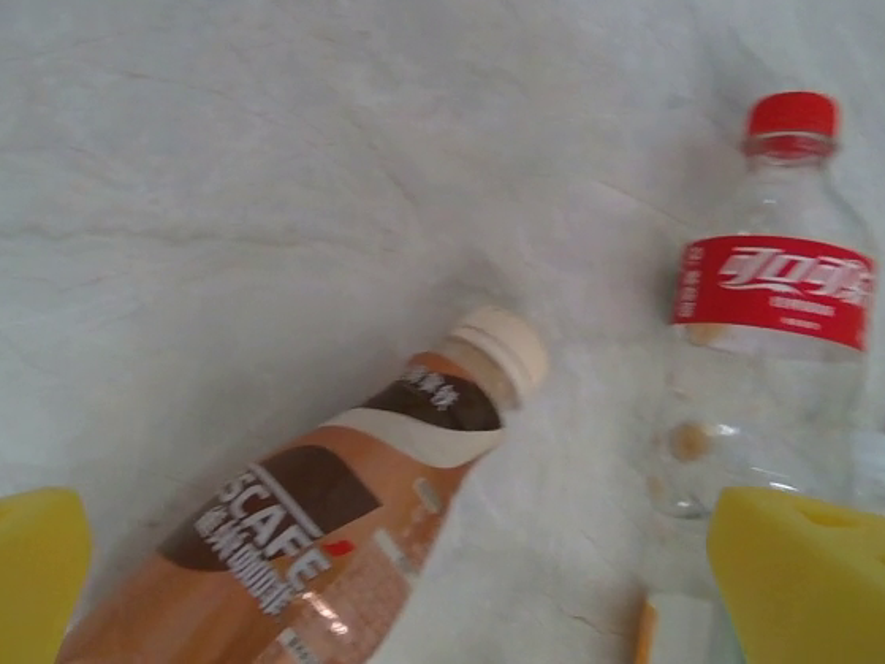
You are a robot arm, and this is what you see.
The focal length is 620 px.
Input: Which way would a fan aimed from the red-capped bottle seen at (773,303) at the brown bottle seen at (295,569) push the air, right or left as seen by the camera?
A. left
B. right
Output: A
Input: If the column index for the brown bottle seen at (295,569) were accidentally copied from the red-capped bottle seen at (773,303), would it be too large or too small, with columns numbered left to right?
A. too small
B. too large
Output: B
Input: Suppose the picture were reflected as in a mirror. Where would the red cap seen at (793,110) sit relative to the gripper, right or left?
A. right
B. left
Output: B
